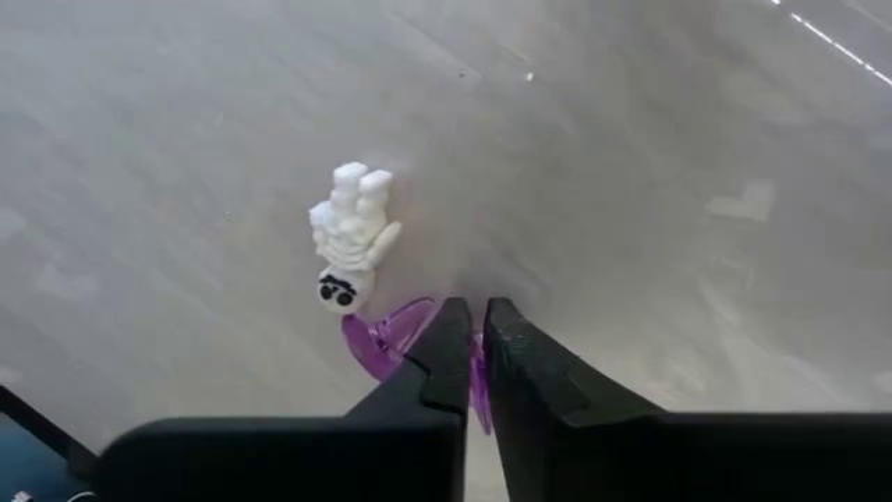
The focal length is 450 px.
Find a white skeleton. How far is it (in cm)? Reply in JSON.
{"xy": [354, 236], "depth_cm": 9.4}
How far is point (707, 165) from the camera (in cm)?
7.8
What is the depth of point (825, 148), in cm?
7.2
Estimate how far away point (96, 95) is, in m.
0.114
